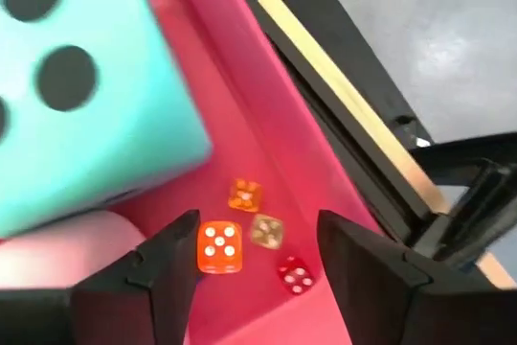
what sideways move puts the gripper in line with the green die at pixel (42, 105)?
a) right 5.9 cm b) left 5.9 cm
b
